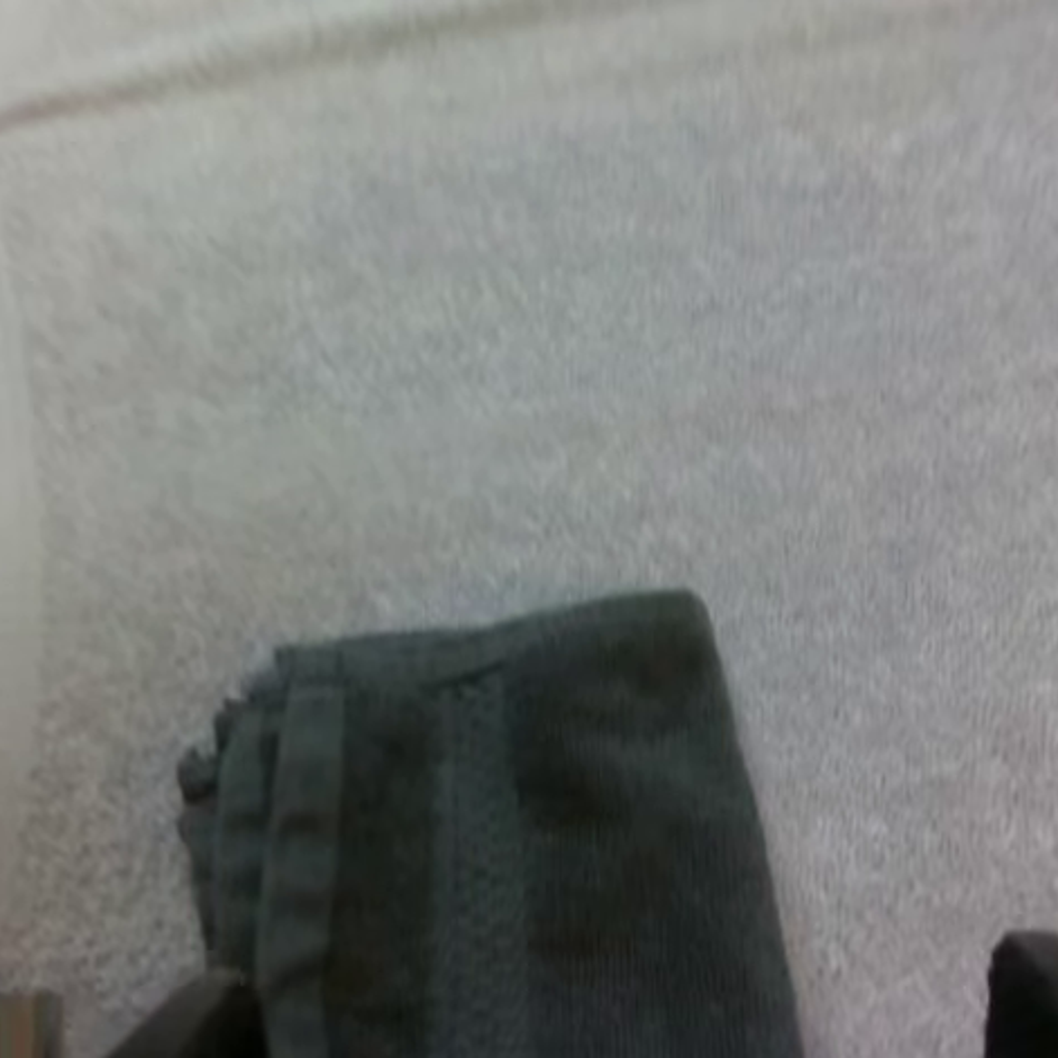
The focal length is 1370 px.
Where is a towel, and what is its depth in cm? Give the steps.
Pixel: (506, 856)
Edge pixels: (198, 907), (759, 818)
Size in the image = sqrt((759 - 198)**2 + (907 - 818)**2) = 568 px
Real size ~ 14.6 cm
Depth = focal length * real size / size in the image = 1370 * 14.6 / 568 = 35.2 cm
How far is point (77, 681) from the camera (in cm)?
39.6
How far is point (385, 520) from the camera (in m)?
0.41
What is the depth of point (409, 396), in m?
0.42
